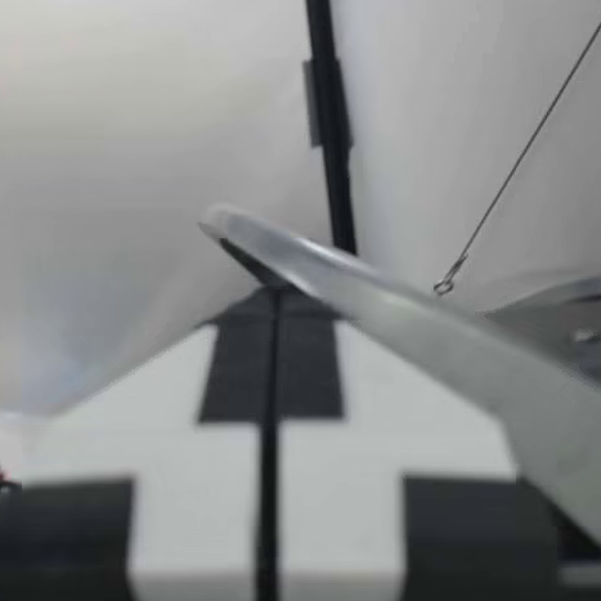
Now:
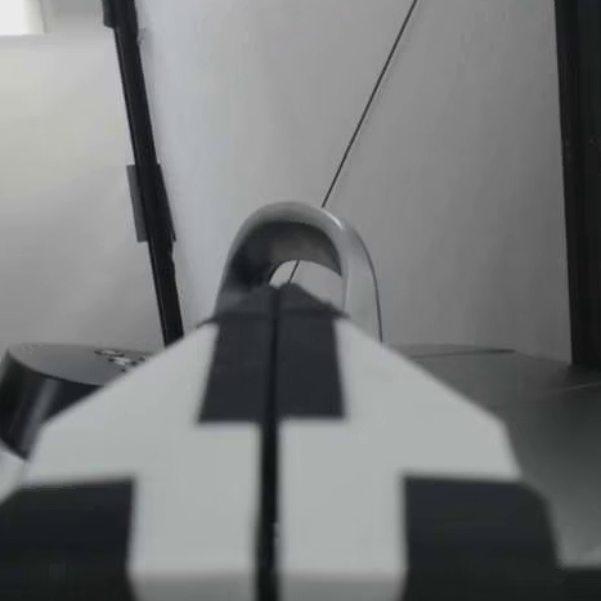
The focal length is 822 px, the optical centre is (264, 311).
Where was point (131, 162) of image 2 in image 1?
[308, 58]
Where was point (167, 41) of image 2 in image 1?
out of view
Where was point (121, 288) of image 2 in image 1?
[290, 200]
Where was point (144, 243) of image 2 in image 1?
[318, 149]
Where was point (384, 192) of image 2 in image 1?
out of view
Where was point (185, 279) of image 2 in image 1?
[363, 190]
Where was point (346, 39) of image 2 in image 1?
out of view
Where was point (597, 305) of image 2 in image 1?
out of view
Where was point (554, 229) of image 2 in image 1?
out of view
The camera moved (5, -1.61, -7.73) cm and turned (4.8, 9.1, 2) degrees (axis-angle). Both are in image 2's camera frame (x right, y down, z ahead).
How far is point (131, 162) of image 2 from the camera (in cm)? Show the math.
Match in image 1: (308, 58)
Lens distortion: small
With the camera's turn undone = (308, 58) rotated by (-4.8, -9.1, -2) degrees = (170, 132)
Parallax in x = 170 − 131 = 39 px
Pixels from centre = 170 − 264 = -94 px
Depth = (focal length × move right − pixels from centre × move ahead) ÷ parallax = (822 × 5 − (-94) × (-7.73)) ÷ 39 = (4110 − 726.62) ÷ 39 = 3383.38 ÷ 39 = 86.8 cm
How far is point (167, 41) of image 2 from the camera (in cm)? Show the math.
Match in image 1: out of view, so can't triangulate
Depth ≈ 77.1 cm
